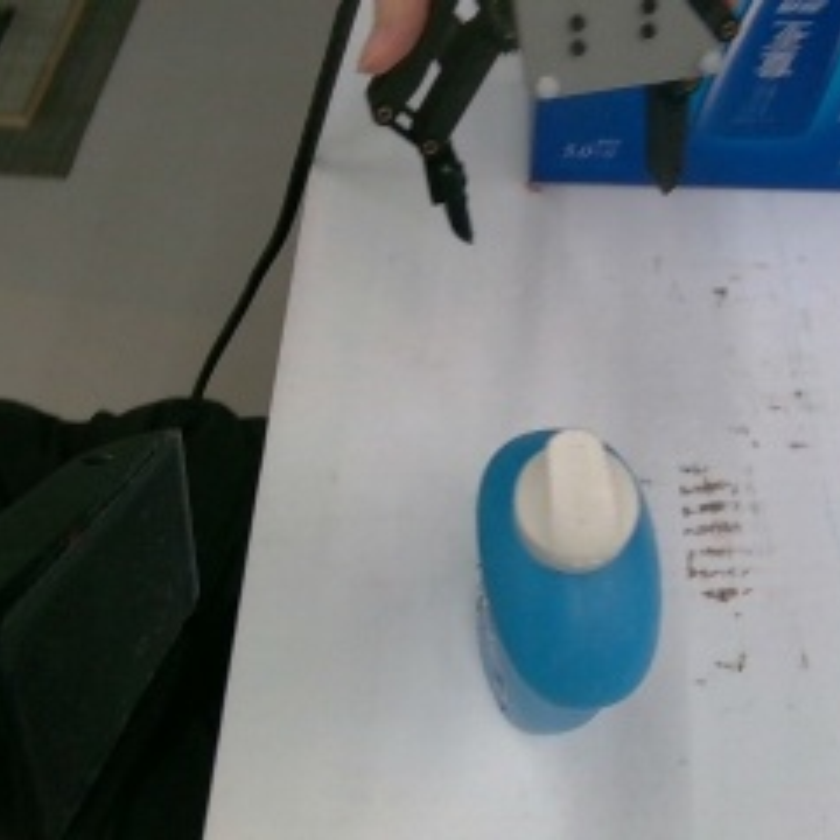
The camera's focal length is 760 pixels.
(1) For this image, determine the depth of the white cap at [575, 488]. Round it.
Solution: Approx. 19cm
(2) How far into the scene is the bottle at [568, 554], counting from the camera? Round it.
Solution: Approx. 20cm
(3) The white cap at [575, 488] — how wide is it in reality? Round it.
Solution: Approx. 3cm
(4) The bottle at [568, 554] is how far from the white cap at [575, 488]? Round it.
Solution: Approx. 2cm
